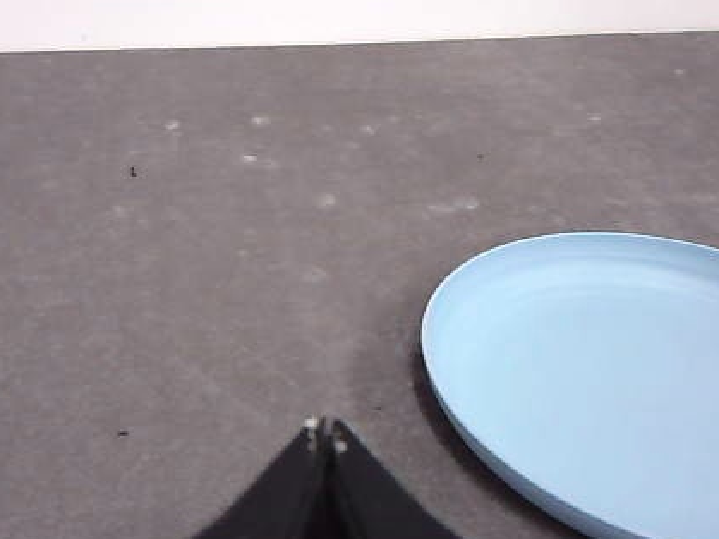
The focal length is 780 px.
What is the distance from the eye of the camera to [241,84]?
63.9cm

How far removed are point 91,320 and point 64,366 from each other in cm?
3.4

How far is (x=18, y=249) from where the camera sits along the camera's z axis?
0.397 metres

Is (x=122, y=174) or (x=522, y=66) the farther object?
(x=522, y=66)

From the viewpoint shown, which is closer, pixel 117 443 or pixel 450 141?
pixel 117 443

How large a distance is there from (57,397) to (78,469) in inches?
1.67

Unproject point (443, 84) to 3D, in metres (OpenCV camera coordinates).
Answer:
(0.070, -0.155, 0.661)

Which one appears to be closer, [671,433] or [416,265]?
[671,433]

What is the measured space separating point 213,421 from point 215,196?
19.8 cm

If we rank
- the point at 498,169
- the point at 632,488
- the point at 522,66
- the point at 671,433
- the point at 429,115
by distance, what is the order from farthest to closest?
the point at 522,66 > the point at 429,115 > the point at 498,169 > the point at 671,433 > the point at 632,488

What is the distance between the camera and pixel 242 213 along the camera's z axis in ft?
1.468

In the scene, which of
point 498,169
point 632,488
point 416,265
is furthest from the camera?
point 498,169

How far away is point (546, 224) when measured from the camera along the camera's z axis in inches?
17.95

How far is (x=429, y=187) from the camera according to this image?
1.604 ft

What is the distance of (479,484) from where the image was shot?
0.910ft

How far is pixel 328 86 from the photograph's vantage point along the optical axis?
644 millimetres

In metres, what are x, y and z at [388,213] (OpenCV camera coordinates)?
(0.017, -0.033, 0.458)

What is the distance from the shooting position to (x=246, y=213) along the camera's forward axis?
448 millimetres

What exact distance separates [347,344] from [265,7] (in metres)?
0.473

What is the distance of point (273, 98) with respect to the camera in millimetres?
614

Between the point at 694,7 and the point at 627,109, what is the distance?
0.910 ft

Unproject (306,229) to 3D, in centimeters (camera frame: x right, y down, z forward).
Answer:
(-3.0, -2.3, 43.5)

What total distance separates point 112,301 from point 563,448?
0.211 m
